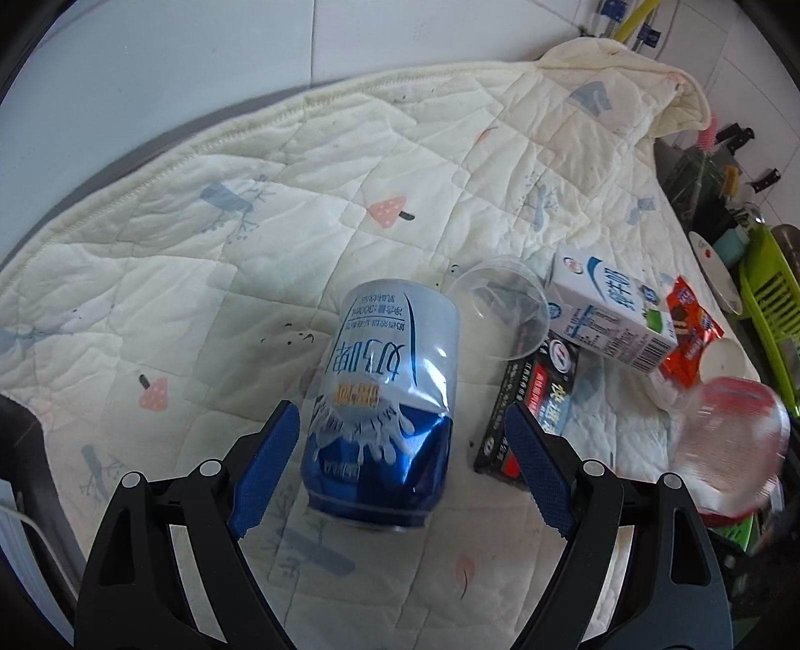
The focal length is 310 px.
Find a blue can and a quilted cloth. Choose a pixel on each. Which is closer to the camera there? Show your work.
Blue can: at (376, 452), depth ≈ 10.5 cm
Quilted cloth: at (179, 301), depth ≈ 15.8 cm
Depths: 10.5 < 15.8
Closer: blue can
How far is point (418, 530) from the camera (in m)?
0.141
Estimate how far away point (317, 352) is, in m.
0.182
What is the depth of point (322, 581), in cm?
11.8
